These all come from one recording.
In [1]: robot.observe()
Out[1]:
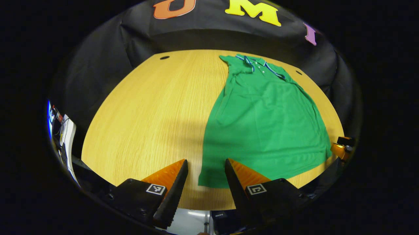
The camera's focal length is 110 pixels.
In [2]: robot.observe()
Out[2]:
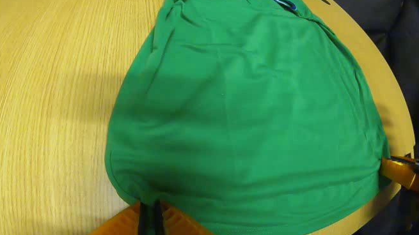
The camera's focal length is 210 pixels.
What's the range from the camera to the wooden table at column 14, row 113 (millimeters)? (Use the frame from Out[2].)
I'd estimate 118 mm.

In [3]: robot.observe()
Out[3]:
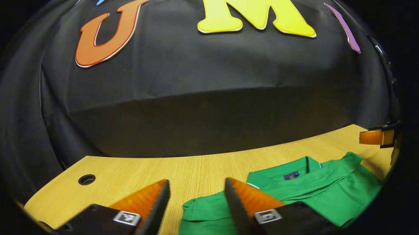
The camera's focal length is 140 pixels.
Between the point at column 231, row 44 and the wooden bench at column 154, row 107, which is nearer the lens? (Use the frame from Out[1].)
It looks like the wooden bench at column 154, row 107 is nearer.

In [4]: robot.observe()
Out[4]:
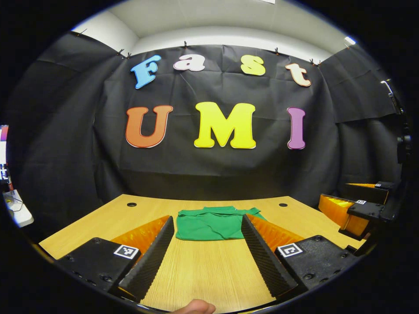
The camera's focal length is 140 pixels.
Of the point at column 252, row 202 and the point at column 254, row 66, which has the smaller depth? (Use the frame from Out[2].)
The point at column 252, row 202 is nearer.

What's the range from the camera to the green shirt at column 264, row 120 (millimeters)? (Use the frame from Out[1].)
About 194 mm.

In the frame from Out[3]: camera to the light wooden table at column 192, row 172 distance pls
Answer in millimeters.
Depth: 267 mm.

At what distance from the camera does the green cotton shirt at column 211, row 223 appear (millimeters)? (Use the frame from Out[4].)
Roughly 486 mm.

